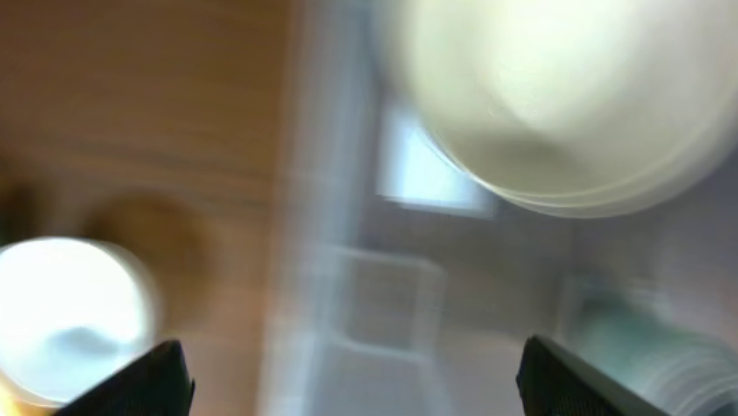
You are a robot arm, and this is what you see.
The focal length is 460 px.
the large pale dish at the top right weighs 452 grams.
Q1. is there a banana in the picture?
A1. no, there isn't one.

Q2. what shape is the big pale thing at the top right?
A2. it looks round, like a bowl or plate.

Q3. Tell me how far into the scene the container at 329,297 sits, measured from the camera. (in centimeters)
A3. 35.2

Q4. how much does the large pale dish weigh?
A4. it weighs 452 grams.

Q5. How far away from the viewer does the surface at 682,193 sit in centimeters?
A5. 33.6

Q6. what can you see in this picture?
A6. a blurry view of a large pale round dish over a grey surface, with a brown wooden surface and a white round object on the left, a greenish object at the lower right and dark gripper tips at the bottom.

